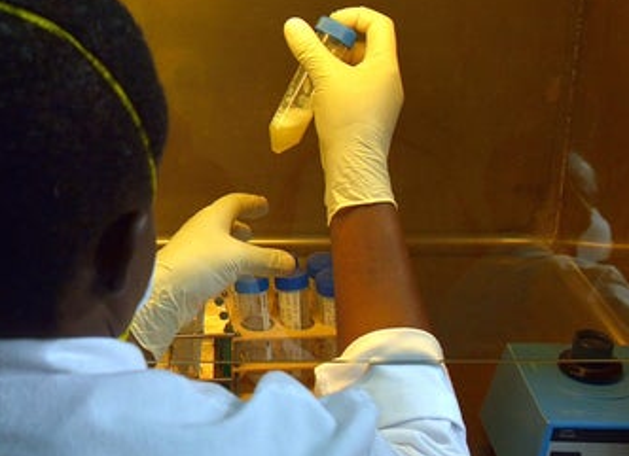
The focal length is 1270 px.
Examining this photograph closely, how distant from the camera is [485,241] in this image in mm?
1747

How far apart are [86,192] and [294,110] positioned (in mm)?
802

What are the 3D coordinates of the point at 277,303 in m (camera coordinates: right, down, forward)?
(-0.04, 0.09, 1.51)

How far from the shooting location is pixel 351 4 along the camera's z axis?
156 cm

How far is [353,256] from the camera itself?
1259 millimetres

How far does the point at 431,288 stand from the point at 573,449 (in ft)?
0.84

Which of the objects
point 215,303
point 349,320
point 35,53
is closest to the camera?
point 35,53

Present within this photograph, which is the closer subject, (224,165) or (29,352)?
(29,352)

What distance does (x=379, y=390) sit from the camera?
106 cm

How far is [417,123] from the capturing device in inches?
66.3

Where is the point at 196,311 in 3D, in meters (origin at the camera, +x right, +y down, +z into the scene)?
(-0.13, 0.09, 1.41)

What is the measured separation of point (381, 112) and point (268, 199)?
0.30 metres

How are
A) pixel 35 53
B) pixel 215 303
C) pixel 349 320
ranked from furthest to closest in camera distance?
1. pixel 215 303
2. pixel 349 320
3. pixel 35 53

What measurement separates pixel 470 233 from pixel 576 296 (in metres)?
0.16

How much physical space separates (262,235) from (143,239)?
0.80 meters

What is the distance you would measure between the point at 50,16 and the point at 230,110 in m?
0.89

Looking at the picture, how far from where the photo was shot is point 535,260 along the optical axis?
1.74m

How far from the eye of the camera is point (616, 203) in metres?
1.76

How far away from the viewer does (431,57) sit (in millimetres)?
1657

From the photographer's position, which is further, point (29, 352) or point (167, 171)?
point (167, 171)

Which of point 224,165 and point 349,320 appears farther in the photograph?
point 224,165

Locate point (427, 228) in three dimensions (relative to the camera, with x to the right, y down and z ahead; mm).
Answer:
(149, 0, 1706)

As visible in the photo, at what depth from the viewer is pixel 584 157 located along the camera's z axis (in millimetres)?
1775
